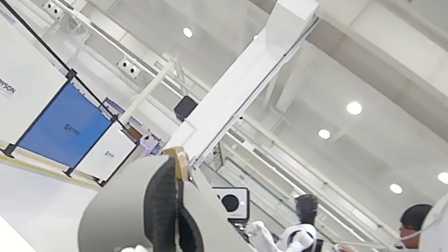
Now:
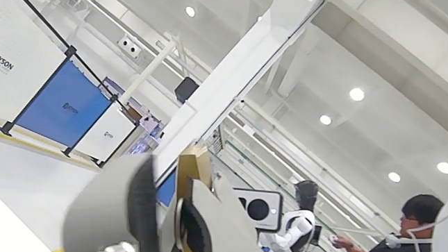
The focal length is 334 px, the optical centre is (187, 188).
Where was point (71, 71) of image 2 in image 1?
[71, 93]
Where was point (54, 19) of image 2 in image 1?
[55, 43]
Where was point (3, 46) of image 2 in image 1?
[5, 71]
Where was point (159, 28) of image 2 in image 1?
[157, 49]
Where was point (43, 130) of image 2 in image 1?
[45, 152]
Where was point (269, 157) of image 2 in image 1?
[270, 173]
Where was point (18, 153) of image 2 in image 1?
[21, 174]
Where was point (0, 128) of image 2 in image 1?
[2, 150]
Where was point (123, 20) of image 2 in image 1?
[122, 42]
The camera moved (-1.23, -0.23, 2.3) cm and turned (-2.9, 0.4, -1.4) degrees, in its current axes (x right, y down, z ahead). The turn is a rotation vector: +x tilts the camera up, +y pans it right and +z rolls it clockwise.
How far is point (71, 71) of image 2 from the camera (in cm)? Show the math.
Same point in image 1: (71, 93)
Lens distortion: small
Without the rotation = (71, 93) rotated by (2.9, -0.4, 1.4) degrees = (69, 71)
Shift in x = 69 - 71 = -2 px, too small to triangulate
Estimated depth: about 358.8 cm
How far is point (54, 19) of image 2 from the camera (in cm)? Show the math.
Same point in image 1: (55, 43)
Lens distortion: small
Without the rotation = (55, 43) rotated by (2.9, -0.4, 1.4) degrees = (53, 19)
Shift in x = 53 - 54 = -1 px, too small to triangulate
Estimated depth: about 639.2 cm
